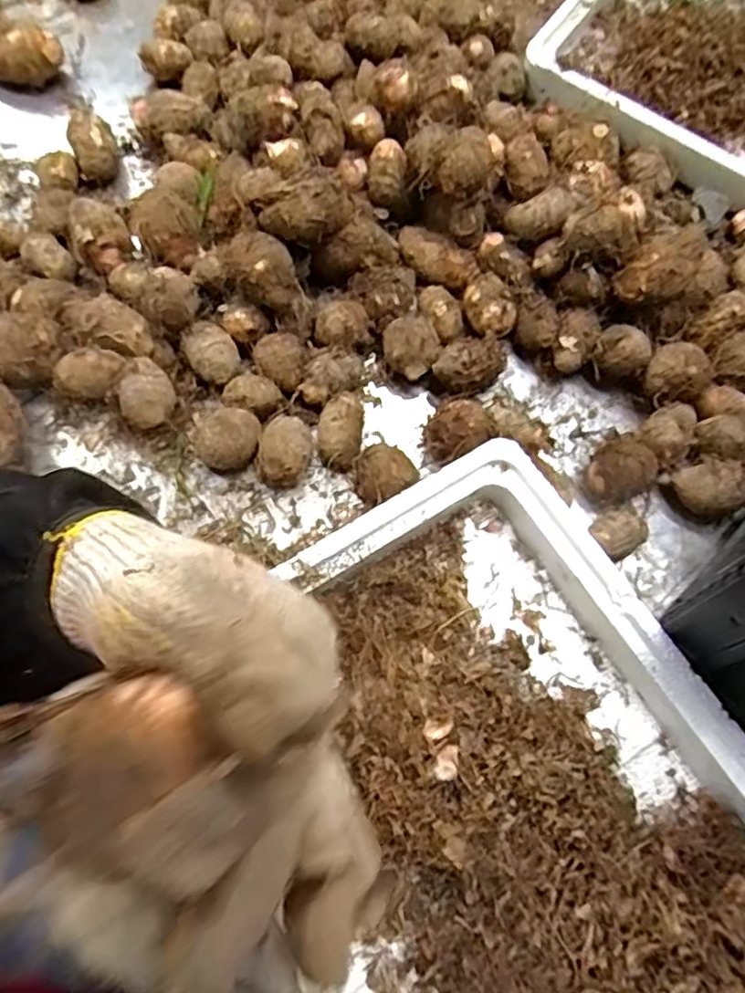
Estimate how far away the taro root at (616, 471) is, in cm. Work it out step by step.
Edge pixels: (582, 472), (659, 471)
Physical span ≈ 6.1 cm
Span in the image = √((659 - 582)² + (472 - 471)²) = 77 px
Focal length ≈ 630 px
Depth = focal length · physical span / span in the image = 630 · 6.1 / 77 = 49.9 cm
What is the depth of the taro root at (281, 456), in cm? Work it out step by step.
Edge pixels: (283, 414), (282, 489)
Physical span ≈ 5.9 cm
Span in the image = √((283 - 282)² + (489 - 414)²) = 75 px
Depth = focal length · physical span / span in the image = 630 · 5.9 / 75 = 49.6 cm
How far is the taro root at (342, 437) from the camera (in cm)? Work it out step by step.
Edge pixels: (343, 392), (336, 471)
Physical span ≈ 6.4 cm
Span in the image = √((343 - 336)² + (471 - 392)²) = 79 px
Depth = focal length · physical span / span in the image = 630 · 6.4 / 79 = 51.0 cm
